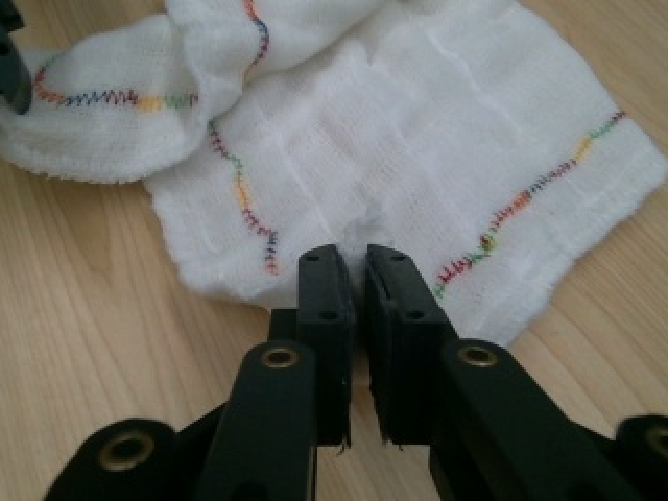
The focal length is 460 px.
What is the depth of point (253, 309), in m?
0.131
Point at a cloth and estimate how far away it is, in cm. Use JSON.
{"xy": [408, 126], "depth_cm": 16.7}
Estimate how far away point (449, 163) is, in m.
0.162
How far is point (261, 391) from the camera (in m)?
0.061
